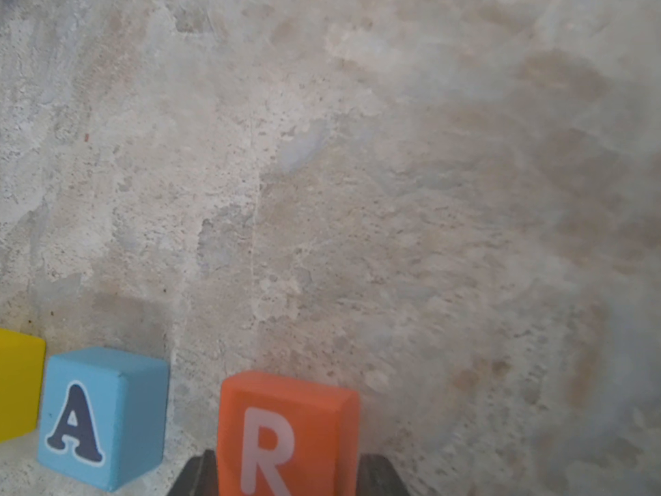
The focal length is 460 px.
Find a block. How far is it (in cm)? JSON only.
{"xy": [108, 387], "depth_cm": 12.3}
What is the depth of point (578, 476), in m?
0.092
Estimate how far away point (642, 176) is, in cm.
9.1
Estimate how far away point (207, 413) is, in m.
0.131
